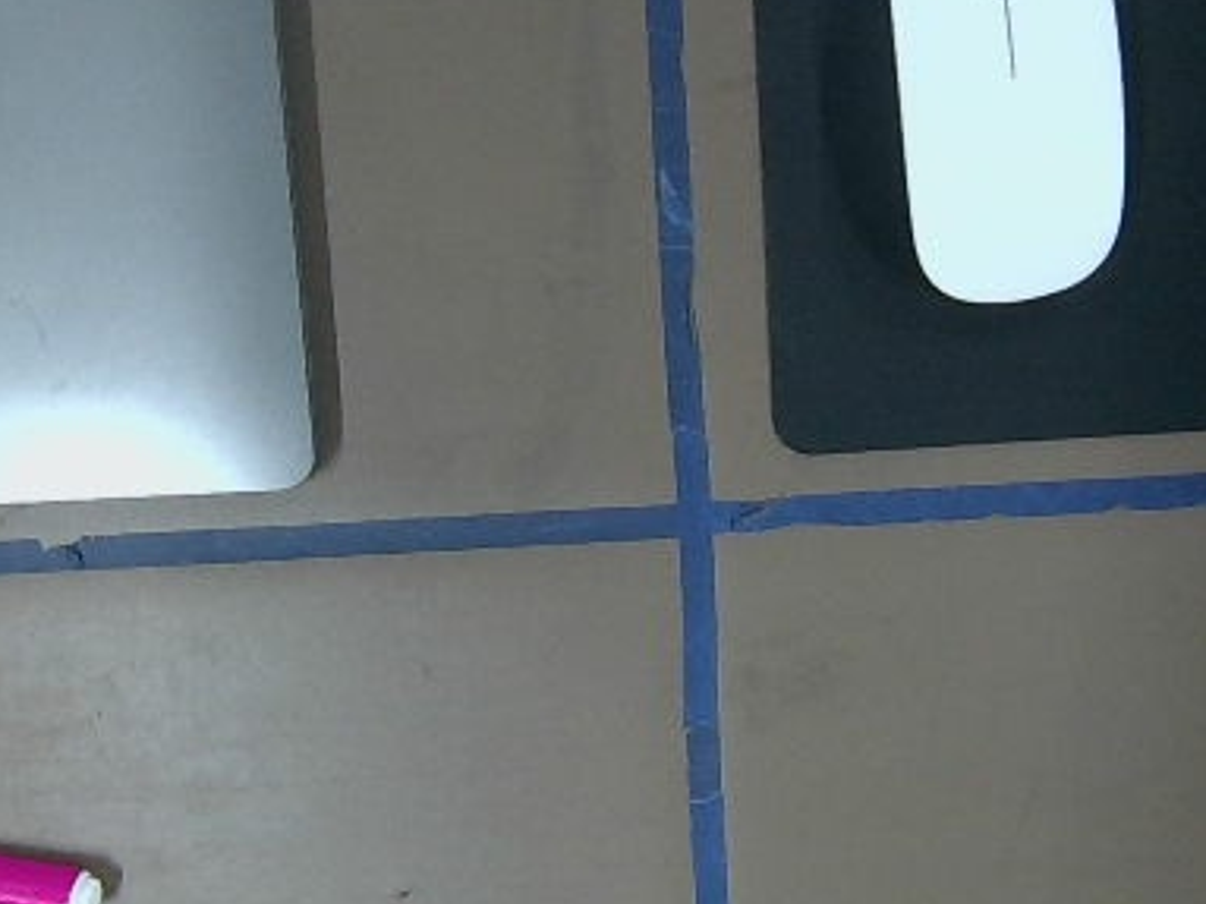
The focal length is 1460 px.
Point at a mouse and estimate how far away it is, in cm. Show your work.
Location: (1006, 42)
Endpoints: (897, 91), (1123, 72)
Size in the image = sqrt((1123 - 897)^2 + (91 - 72)^2) = 227 px
Real size ≈ 5.9 cm
Distance = focal length * real size / size in the image = 1460 * 5.9 / 227 = 37.9 cm
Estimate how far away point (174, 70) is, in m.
0.397
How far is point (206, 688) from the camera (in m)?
0.435
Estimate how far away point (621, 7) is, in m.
0.399
